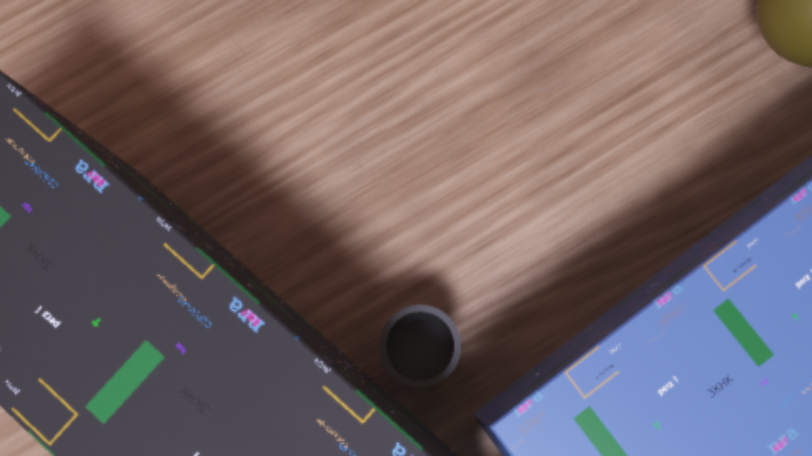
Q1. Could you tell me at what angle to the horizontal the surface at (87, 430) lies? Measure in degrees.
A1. 0°

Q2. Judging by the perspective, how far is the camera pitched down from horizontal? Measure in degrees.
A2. 80°

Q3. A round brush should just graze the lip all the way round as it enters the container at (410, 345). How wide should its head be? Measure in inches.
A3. 1.1 inches

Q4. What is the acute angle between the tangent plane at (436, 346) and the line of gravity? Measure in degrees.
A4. 90°

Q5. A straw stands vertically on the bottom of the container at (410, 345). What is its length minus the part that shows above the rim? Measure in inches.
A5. 1.6 inches

